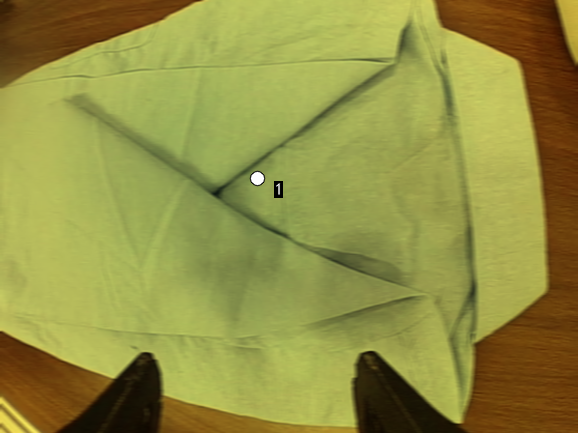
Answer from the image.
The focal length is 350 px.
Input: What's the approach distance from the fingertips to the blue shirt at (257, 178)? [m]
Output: 0.118 meters
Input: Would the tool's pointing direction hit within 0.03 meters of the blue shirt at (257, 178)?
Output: yes
